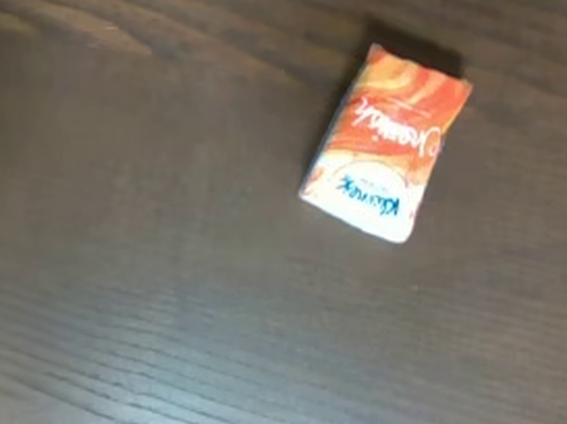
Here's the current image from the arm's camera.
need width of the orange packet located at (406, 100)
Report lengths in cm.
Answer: 4.6 cm
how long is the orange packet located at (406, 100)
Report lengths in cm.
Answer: 7.2 cm
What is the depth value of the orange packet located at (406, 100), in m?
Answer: 0.284 m
